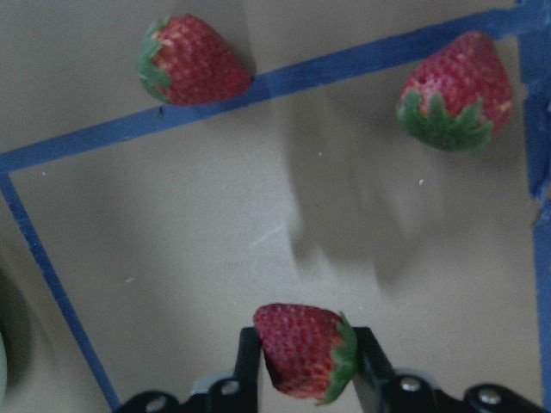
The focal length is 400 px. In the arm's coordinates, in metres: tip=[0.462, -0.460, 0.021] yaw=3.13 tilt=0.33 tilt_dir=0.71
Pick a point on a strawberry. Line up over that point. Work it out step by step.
Strawberry: at (301, 347)
Going straight down, the gripper lands at: (306, 351)
Gap right in the picture ≈ 0.003 m
Gap up in the picture ≈ 0.022 m
Picture right, in the arm's axes = (cos(yaw), sin(yaw)) = (cos(3.13), sin(3.13)) = (-1.000, 0.012)
Picture up, in the arm's axes = (-sin(yaw), cos(yaw)) = (-0.012, -1.000)
Move = gap right × picture right + gap up × picture up = 0.003 × (-1.000, 0.012) + 0.022 × (-0.012, -1.000) = (-0.003, -0.022) m
Target = tip + move = (0.462, -0.460) + (-0.003, -0.022) = (0.459, -0.482) m
Length of the move = √((-0.003)² + (-0.022)²) = 0.022 m
Lined up already (within 0.02 m)? 0.022 ≥ 0.02, so no
